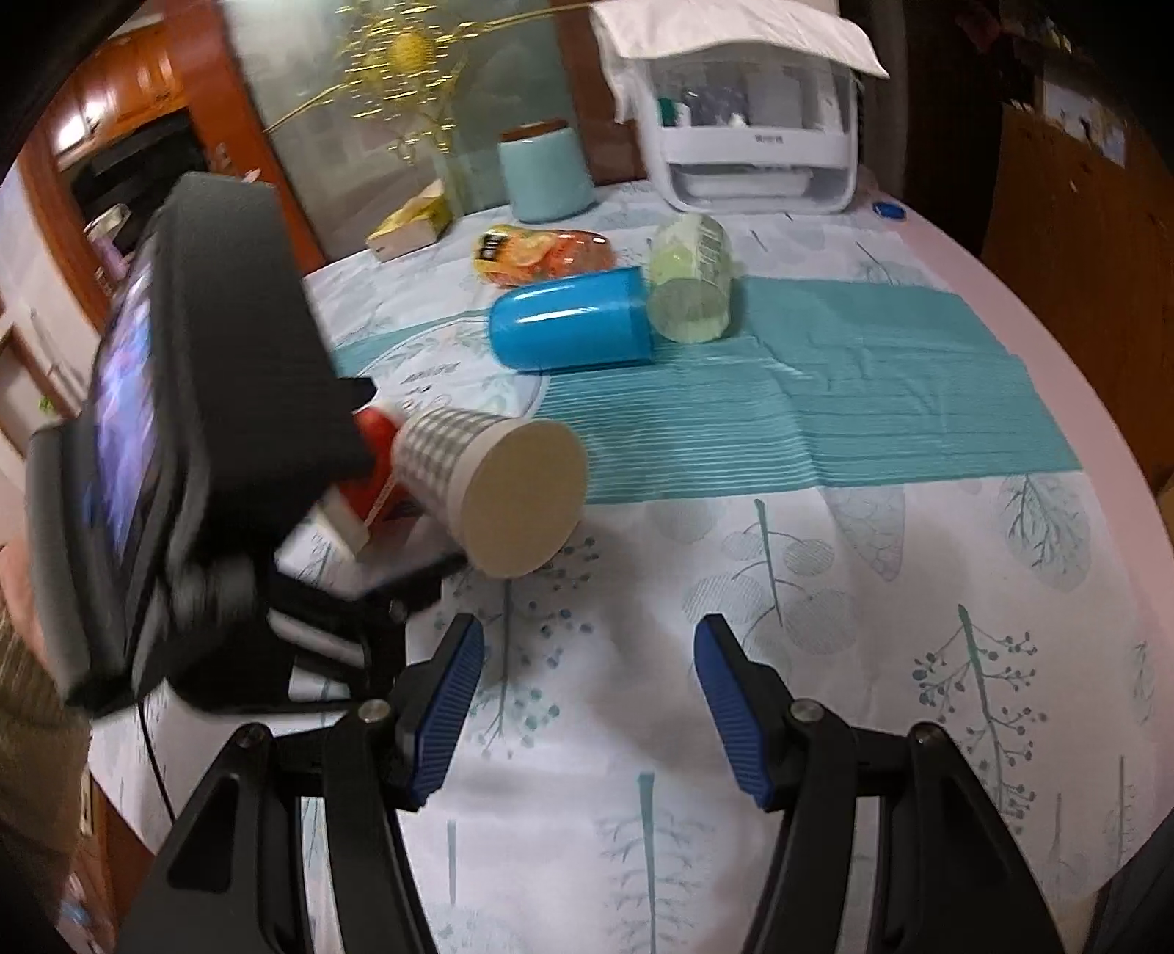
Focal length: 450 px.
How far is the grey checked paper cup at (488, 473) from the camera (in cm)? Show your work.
Physical size ~ 6.4 cm
Edge pixels: (476, 567), (496, 415)
Size in pixels = sqrt((496 - 476)**2 + (567 - 415)**2) = 153 px
Depth = focal length * physical size / size in pixels = 450 * 6.4 / 153 = 18.8 cm
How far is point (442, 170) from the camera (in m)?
0.562
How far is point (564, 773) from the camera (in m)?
0.160
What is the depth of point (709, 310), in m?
0.270
